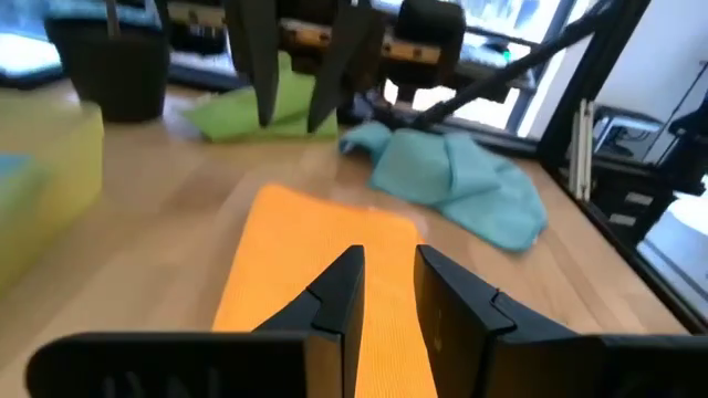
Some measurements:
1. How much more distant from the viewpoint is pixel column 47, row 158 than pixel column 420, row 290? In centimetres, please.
13.4 cm
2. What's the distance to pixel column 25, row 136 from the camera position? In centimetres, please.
28.2 cm
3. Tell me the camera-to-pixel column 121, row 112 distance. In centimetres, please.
40.4 cm
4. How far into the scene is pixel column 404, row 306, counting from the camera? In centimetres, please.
26.4 cm
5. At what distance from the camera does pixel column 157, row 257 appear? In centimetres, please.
25.7 cm
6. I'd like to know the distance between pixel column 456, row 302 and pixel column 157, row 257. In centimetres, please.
24.9 cm
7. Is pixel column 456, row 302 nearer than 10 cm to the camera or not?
yes
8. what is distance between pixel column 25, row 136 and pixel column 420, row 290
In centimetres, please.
34.6 cm
